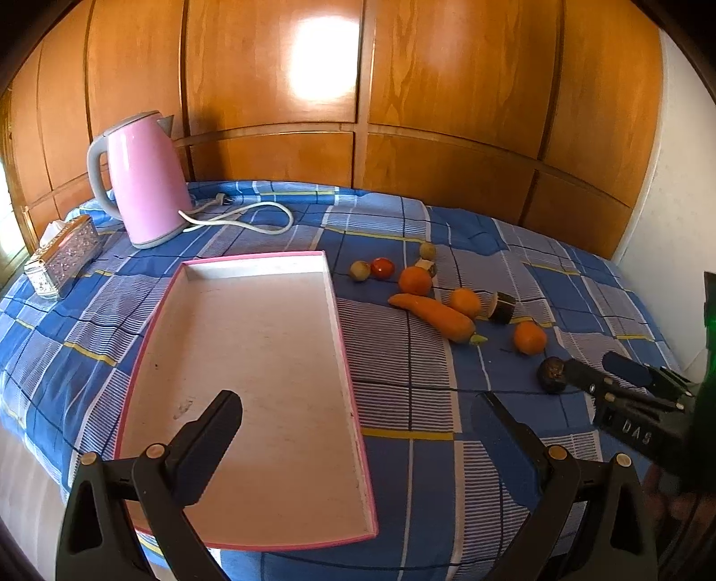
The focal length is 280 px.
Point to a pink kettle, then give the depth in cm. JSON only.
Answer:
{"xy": [143, 183], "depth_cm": 31.6}

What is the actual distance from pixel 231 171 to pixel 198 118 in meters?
0.16

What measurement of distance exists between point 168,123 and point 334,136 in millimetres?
313

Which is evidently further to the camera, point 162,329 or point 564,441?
point 162,329

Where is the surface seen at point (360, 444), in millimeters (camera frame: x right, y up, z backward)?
(3, -87, -164)

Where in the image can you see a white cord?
(242,219)

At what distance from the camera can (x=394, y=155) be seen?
472mm

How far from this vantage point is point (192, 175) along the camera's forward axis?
0.49 m

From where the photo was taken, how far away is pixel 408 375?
24.4 centimetres

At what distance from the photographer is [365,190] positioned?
0.53 meters

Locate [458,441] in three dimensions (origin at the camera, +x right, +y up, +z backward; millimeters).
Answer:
(84, -106, -196)

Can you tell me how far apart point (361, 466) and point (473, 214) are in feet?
1.66

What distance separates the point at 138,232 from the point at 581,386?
61.8 cm

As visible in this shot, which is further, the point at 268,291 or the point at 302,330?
the point at 268,291

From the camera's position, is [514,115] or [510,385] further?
[514,115]

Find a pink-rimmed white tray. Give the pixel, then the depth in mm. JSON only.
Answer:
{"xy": [340, 359], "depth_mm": 224}

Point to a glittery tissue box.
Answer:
(63,255)

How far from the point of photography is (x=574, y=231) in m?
0.51

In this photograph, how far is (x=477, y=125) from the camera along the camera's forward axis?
1.319 feet

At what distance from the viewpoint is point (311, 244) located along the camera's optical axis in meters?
0.39

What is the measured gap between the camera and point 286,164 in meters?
0.49
